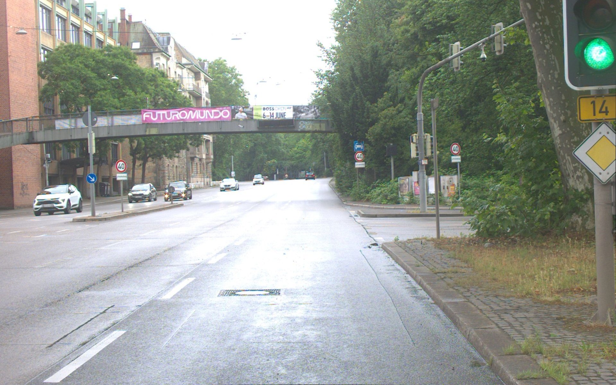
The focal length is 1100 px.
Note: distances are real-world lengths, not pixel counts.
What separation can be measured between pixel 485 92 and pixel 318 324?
57.0 m

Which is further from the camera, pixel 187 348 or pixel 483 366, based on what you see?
pixel 187 348

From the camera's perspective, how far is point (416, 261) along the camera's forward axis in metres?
18.2

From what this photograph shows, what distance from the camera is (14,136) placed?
228 ft

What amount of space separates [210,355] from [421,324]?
2.72 metres

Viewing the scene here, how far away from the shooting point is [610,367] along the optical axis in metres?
8.03

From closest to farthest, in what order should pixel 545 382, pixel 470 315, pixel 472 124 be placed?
pixel 545 382, pixel 470 315, pixel 472 124

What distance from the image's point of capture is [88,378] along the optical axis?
8436 mm

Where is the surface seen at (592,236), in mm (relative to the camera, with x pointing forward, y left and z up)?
(21315, -5560, -921)

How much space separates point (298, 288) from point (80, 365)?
665 cm

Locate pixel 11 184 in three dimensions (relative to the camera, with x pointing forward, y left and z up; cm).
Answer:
(7797, 2088, 29)

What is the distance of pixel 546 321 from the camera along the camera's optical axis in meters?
10.6

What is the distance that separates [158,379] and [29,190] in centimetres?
7343

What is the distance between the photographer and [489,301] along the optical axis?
12.3m

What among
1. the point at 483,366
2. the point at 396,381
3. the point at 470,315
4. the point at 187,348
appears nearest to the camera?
the point at 396,381

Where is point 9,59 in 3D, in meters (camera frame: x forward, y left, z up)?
(77.94, 21.00, 9.12)

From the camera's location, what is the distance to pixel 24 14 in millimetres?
79713

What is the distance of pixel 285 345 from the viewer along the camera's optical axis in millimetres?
10033

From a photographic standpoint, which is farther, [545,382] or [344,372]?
[344,372]

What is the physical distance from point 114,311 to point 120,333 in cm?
185

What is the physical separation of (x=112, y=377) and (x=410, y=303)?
17.8 ft

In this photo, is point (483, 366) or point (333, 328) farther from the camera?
point (333, 328)

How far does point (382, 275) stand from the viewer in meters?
17.0
